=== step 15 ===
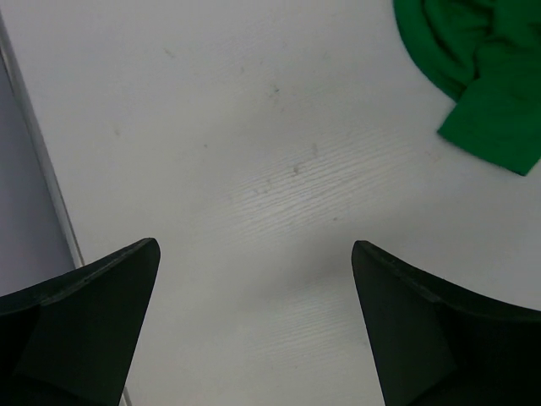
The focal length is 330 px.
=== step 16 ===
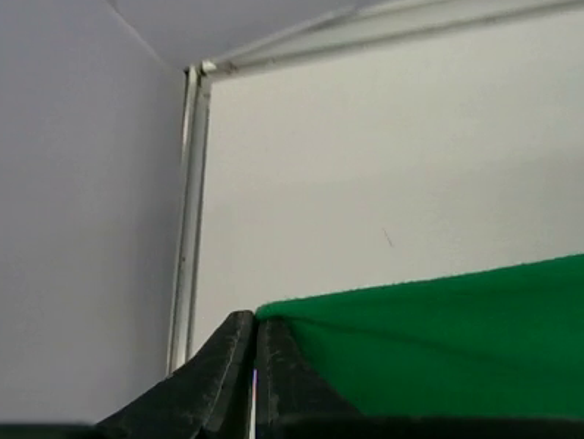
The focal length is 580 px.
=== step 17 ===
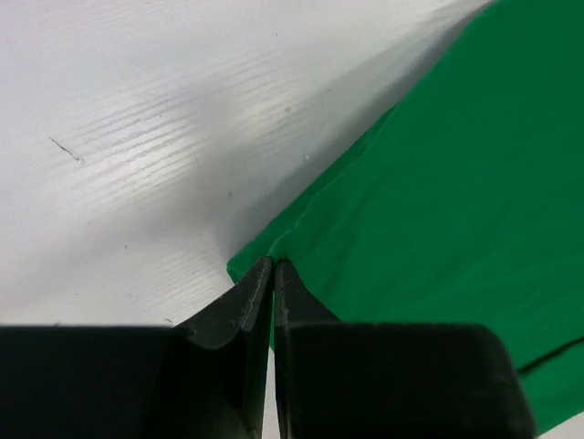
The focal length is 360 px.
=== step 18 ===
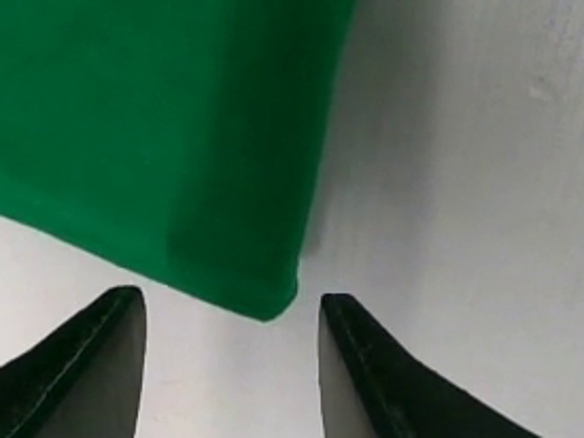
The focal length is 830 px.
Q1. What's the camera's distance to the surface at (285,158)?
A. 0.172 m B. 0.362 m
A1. A

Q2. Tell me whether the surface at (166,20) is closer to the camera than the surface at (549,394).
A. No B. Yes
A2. B

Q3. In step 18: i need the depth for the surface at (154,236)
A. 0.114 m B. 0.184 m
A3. B

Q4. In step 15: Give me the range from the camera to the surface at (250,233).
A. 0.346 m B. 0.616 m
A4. A

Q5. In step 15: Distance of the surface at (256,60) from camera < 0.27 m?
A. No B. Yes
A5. A

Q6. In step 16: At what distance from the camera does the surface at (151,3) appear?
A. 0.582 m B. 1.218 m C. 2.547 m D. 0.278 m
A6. A

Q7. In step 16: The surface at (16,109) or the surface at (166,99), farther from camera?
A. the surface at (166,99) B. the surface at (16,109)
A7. A

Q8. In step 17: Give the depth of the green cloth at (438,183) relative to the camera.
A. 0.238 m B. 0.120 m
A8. A

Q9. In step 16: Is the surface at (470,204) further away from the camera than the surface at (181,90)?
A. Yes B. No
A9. B

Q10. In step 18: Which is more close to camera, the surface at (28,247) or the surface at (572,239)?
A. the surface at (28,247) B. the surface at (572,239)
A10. B

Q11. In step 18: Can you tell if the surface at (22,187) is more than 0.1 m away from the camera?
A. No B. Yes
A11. B

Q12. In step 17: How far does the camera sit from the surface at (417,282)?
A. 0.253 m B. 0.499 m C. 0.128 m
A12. A

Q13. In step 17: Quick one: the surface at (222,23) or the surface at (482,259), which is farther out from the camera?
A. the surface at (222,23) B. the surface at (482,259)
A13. B

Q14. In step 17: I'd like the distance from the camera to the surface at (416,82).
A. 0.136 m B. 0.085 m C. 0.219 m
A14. C

